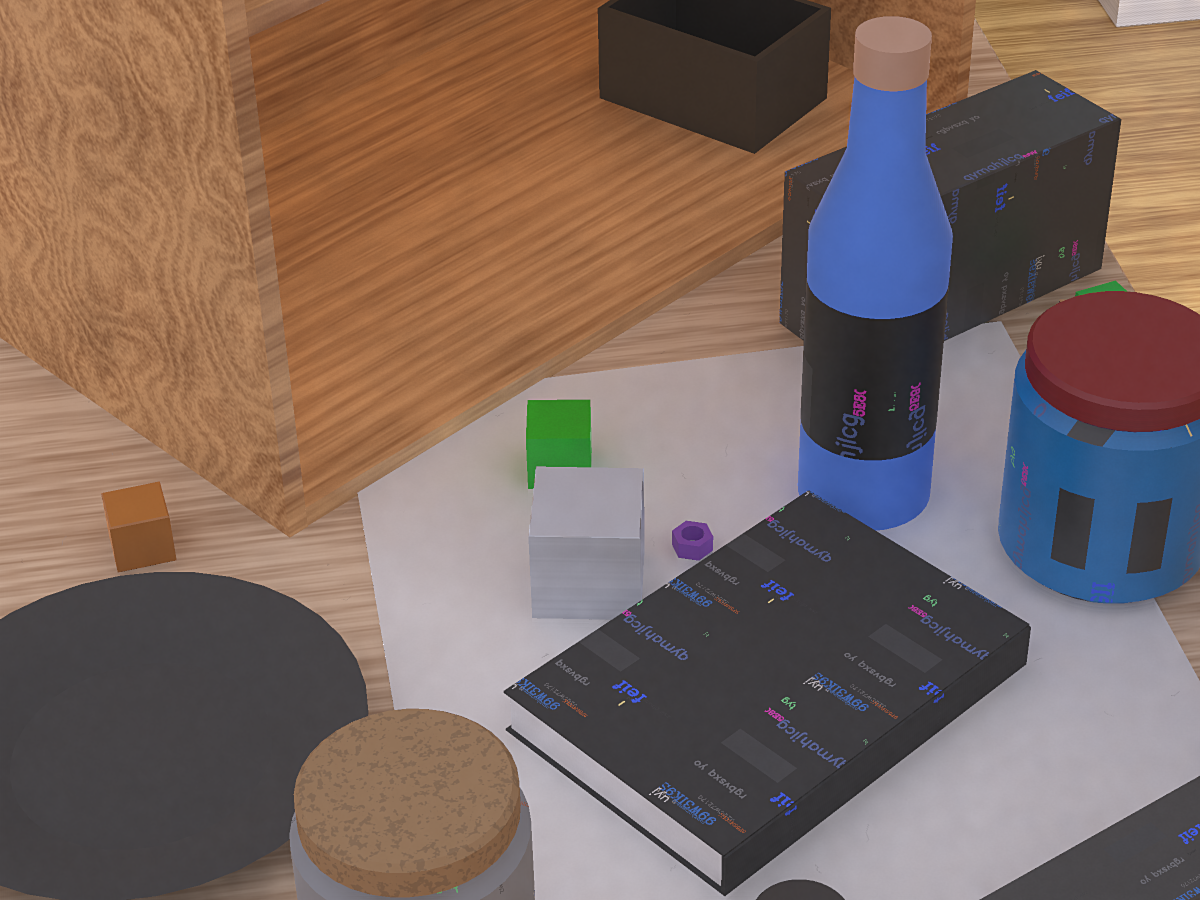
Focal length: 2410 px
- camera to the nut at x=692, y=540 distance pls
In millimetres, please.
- 1066 mm
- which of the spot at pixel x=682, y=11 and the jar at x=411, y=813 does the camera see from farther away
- the spot at pixel x=682, y=11
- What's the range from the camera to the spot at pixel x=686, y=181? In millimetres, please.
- 1284 mm
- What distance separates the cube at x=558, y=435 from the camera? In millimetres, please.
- 1080 mm
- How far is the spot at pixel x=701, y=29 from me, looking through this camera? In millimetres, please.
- 1375 mm
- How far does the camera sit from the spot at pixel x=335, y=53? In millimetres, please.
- 1346 mm
